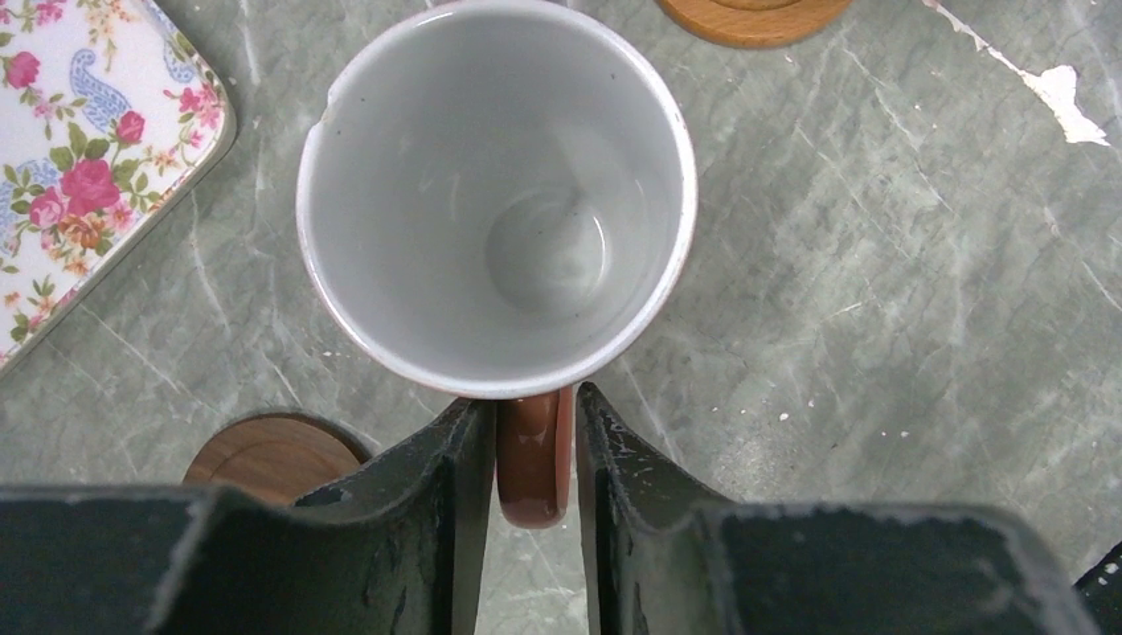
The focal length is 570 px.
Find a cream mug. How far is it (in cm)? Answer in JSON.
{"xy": [496, 188], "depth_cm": 17.0}
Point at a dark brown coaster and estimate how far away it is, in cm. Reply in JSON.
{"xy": [286, 453], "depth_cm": 23.0}
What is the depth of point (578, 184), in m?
0.170
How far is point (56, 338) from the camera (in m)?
0.245
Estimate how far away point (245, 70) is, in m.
0.235
